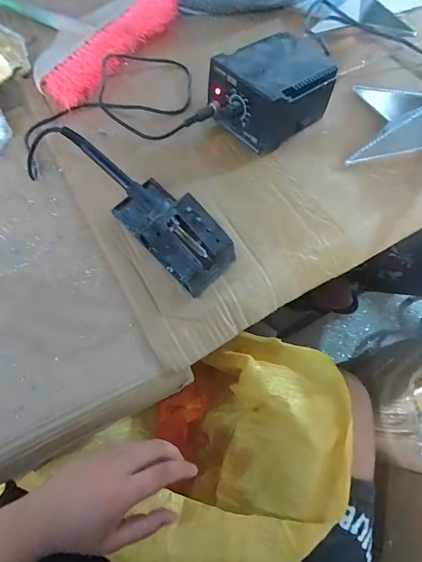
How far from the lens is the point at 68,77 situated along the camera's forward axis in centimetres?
49.5

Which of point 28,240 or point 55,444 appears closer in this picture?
point 55,444

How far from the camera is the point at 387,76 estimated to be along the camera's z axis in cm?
56.0

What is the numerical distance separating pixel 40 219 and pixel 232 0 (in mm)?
485

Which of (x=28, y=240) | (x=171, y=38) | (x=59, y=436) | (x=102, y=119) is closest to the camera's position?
(x=59, y=436)

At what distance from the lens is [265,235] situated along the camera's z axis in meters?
0.427

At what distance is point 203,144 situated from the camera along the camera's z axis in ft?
1.601

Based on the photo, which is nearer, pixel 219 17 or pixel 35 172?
pixel 35 172

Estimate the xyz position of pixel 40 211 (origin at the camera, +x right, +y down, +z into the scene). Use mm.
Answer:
(-236, -96, 466)

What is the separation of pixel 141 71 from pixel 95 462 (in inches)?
21.43

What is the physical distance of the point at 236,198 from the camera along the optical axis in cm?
44.9

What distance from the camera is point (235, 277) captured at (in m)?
0.402

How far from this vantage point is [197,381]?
847 millimetres

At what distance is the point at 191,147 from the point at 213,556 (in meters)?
0.510

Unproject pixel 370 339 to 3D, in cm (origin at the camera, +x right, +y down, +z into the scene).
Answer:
(56.1, 20.8, 117.5)

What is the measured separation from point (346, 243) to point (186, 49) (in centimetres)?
42.0

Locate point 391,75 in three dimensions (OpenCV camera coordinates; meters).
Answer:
(0.304, -0.346, 0.561)

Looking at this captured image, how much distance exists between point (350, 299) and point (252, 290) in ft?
2.336

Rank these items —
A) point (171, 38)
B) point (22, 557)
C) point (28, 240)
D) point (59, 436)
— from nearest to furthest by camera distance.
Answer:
1. point (22, 557)
2. point (59, 436)
3. point (28, 240)
4. point (171, 38)

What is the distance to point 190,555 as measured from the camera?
366 mm

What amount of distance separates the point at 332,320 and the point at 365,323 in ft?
0.392

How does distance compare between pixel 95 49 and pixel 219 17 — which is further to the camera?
pixel 219 17

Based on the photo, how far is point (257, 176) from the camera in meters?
0.469
